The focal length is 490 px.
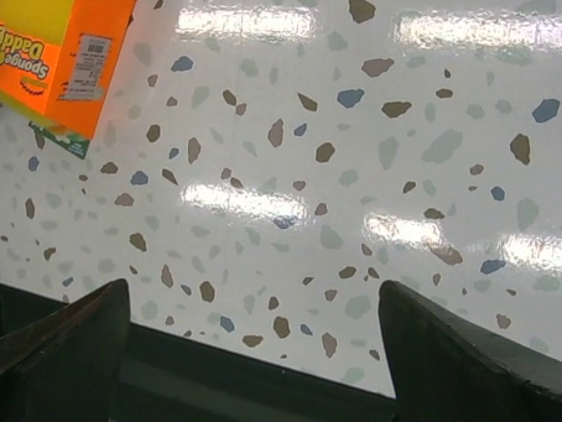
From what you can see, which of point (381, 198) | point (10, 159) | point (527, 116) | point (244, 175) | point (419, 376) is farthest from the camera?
point (10, 159)

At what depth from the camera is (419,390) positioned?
4.36 inches

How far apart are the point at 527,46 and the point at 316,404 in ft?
0.981

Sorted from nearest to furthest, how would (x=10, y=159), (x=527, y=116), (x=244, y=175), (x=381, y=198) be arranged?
(x=527, y=116) → (x=381, y=198) → (x=244, y=175) → (x=10, y=159)

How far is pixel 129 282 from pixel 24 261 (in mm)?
131

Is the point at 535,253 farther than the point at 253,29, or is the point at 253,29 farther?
the point at 253,29

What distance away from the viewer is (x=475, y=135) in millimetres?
322

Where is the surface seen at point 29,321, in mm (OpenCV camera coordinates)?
(-266, 116, 495)

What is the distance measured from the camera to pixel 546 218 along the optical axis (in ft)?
1.039

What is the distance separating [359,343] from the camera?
1.232 ft

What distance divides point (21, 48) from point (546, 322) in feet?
1.360

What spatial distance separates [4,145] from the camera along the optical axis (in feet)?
1.513

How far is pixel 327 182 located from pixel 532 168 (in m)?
0.133

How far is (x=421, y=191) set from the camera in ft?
1.114

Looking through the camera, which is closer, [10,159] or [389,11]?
[389,11]

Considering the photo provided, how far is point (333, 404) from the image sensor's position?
15.35 inches

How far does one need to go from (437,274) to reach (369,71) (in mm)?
148

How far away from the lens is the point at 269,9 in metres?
0.351

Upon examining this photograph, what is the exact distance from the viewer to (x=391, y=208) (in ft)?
1.143

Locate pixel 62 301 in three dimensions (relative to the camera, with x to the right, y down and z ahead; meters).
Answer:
(-0.220, 0.091, 0.475)

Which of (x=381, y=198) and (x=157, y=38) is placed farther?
(x=157, y=38)

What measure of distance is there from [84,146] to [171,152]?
0.088 meters

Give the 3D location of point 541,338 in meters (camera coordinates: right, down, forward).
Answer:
(0.175, 0.086, 0.330)
